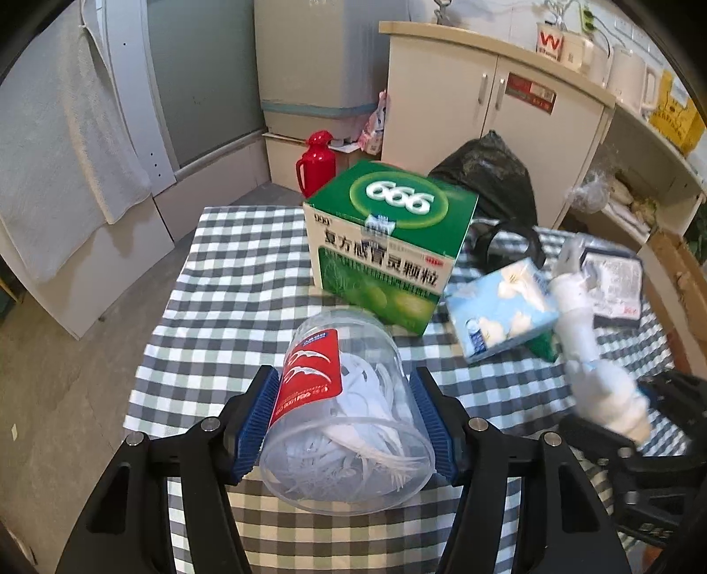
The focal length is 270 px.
In the real scene, pixel 272,173 and the red label seen at 312,374 are separated by 135.5 cm, point to point.
The image puts the red label seen at 312,374 at a depth of 9.5 cm.
The depth at pixel 369,536 is 10.9 cm.
